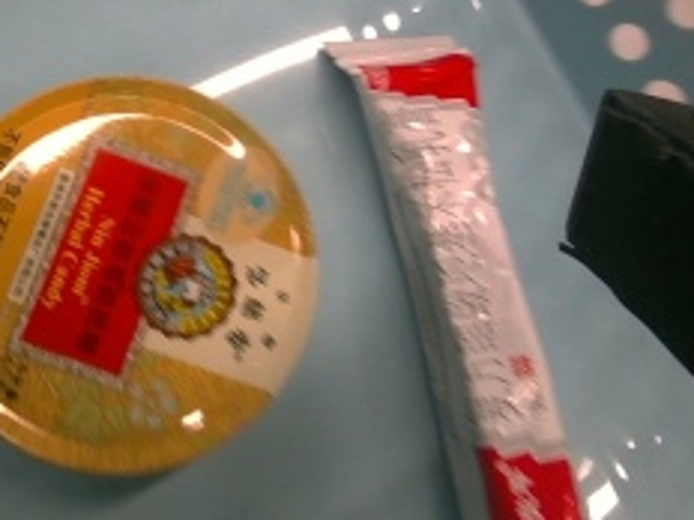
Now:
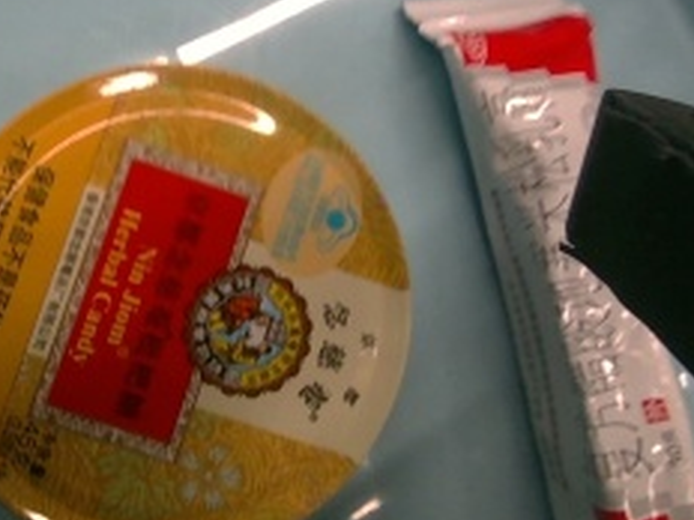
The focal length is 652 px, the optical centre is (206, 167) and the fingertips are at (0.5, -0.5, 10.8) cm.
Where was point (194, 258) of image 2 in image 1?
[144, 227]
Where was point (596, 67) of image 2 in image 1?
[477, 94]
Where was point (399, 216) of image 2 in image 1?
[308, 199]
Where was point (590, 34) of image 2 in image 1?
[473, 69]
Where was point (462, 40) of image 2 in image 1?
[368, 71]
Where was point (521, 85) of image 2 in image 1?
[413, 106]
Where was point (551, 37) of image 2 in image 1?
[440, 70]
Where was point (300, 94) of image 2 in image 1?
[232, 103]
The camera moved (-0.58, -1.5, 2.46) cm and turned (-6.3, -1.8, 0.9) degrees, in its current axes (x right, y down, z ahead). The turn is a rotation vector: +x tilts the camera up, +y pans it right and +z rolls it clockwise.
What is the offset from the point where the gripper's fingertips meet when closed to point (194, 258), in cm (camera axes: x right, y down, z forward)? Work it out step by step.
Same point in image 1: (144, 227)
Lens distortion: small
With the camera's turn undone = (144, 227) rotated by (6.3, 1.8, -0.9) degrees = (165, 156)
Parallax in y = 156 − 258 = -102 px
Pixels from centre = 156 − 167 = -11 px
Depth = (focal length × move down − pixels from centre × move ahead) / parallax = (652 × (-1.5) − (-11) × 2.46) / (-102) = (-978 − (-27.06)) / (-102) = -950.94 / (-102) = 9.3 cm
Right of the camera = (x − centre x) × depth / focal length = (194 − 206) × 9.3 / 652 = -0.2 cm
Down from the camera = (y − centre y) × depth / focal length = (258 − 167) × 9.3 / 652 = 1.3 cm
From the fingertips = (right, down, depth) − fingertips = (-0.2, 1.3, 9.3) − (0.5, -0.5, 10.8) = (-0.7, 1.8, -1.5) cm
If I closed now, would that point be between the fingertips? maybe
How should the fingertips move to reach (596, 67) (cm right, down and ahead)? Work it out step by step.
Same point in image 1: (477, 94)
Lens distortion: small
With the camera's turn undone = (477, 94) rotated by (6.3, 1.8, -0.9) degrees = (505, 14)
Parallax in x = 505 − 596 = -91 px
Pixels from centre = 505 − 206 = 299 px
Depth = (focal length × move right − pixels from centre × move ahead) / parallax = (652 × (-0.58) − 299 × 2.46) / (-91) = (-378.16 − 735.54) / (-91) = -1113.7 / (-91) = 12.2 cm
Right of the camera = (x − centre x) × depth / focal length = (596 − 206) × 12.2 / 652 = 7.3 cm
Down from the camera = (y − centre y) × depth / focal length = (67 − 167) × 12.2 / 652 = -1.9 cm
From the fingertips = (right, down, depth) − fingertips = (7.3, -1.9, 12.2) − (0.5, -0.5, 10.8) = (6.8, -1.4, 1.4) cm
If I closed now, would that point be between the fingertips? no
